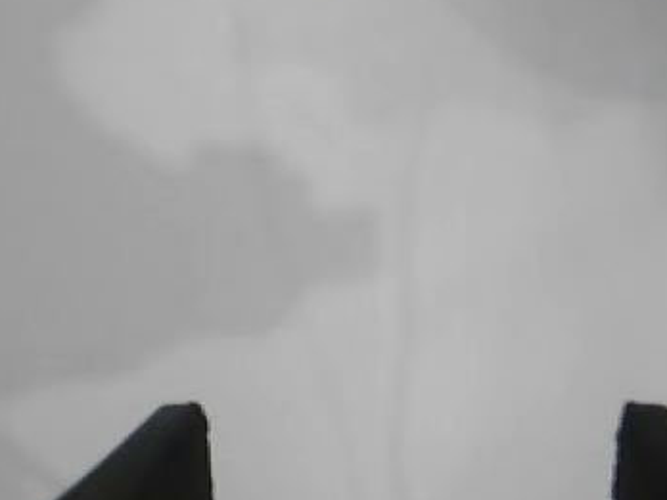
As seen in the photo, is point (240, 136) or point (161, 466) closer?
point (161, 466)

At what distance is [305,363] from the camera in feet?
0.964

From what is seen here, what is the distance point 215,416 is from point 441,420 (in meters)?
0.070

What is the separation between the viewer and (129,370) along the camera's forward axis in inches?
11.17

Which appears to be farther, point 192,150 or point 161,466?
point 192,150

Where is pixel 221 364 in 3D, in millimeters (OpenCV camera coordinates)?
(-32, 33, 289)

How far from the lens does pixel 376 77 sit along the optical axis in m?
0.278

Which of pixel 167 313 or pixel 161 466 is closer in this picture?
pixel 161 466

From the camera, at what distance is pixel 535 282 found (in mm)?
304

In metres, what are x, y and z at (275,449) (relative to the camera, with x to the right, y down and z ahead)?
(-0.017, 0.060, 0.298)

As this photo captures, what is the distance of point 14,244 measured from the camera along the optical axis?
26.9 centimetres

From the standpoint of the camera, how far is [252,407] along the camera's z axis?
294 millimetres

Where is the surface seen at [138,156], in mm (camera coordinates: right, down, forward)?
(-52, -25, 270)

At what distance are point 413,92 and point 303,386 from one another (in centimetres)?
9.3

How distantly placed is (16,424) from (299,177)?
0.104 m

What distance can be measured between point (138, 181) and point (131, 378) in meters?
0.057

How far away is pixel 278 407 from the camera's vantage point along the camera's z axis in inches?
11.63

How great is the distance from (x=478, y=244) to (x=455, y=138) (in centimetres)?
3.3

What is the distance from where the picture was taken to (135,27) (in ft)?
0.861

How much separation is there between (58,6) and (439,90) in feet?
0.344

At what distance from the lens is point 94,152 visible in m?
0.268
